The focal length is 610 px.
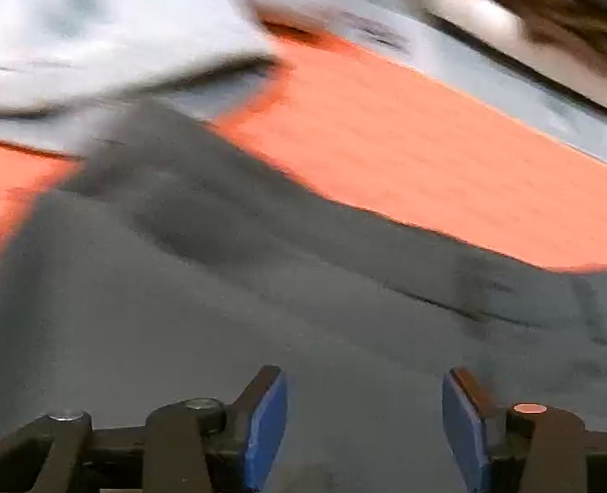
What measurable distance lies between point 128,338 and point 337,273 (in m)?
0.096

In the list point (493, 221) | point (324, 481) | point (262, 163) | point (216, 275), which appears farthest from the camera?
point (493, 221)

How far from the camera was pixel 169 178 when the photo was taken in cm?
24.7

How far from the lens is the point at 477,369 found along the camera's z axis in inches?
10.10

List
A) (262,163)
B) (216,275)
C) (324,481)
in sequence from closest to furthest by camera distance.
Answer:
(324,481)
(216,275)
(262,163)

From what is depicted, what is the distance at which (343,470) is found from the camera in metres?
0.203

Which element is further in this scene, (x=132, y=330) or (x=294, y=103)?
(x=294, y=103)

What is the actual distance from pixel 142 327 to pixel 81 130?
0.129 meters

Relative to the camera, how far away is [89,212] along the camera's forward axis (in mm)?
224

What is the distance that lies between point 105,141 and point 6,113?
0.062 metres

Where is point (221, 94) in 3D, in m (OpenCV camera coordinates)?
(-0.049, -0.088, 0.348)

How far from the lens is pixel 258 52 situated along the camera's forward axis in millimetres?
344

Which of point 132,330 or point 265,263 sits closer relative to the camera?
point 132,330

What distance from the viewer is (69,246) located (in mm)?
214

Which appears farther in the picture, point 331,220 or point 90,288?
point 331,220

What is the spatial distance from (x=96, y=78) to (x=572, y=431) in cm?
27.8

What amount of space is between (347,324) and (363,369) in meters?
0.022

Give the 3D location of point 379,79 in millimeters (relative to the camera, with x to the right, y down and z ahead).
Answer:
(55, -122, 435)

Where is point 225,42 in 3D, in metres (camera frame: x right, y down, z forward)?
(-0.046, -0.115, 0.333)

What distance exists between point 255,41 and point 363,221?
134mm

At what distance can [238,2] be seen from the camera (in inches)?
15.52

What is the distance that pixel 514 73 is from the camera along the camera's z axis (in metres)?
0.539

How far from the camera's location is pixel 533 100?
0.518 m
